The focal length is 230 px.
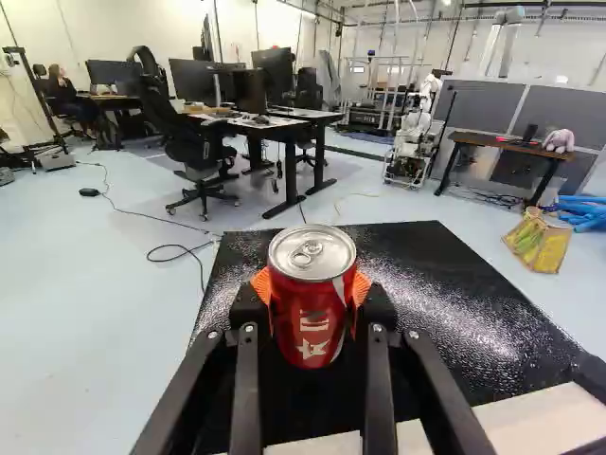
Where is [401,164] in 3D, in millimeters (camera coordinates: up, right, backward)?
(925, 1136, -2890)

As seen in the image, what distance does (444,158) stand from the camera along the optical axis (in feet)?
9.76

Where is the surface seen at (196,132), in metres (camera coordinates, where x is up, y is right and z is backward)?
(0.766, -0.847, -1.649)

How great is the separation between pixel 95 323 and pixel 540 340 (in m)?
1.68

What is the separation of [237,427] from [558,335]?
1.313 ft

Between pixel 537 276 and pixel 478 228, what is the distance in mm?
645

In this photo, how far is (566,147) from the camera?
2.06 meters

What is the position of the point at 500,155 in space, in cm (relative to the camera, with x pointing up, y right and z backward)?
(95.9, 223.3, -264.6)

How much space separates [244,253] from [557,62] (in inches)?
338.65

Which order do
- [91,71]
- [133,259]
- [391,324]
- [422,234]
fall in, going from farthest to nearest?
[91,71] > [133,259] > [422,234] > [391,324]

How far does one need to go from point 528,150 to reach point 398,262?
272.7 cm

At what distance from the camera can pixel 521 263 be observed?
1.72m

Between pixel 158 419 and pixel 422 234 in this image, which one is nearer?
pixel 158 419

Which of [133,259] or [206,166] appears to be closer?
[133,259]

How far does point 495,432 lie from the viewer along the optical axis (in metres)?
0.19

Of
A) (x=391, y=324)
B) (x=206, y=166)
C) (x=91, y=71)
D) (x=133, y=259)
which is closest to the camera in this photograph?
(x=391, y=324)

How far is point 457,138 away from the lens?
2411mm

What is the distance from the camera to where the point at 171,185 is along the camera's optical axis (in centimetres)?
263.5

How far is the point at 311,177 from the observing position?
3.03 meters

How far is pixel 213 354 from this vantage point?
0.375ft

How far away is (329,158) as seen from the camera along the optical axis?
3.87 meters

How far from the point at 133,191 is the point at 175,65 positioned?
135.4cm

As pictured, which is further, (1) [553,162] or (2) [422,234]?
(1) [553,162]
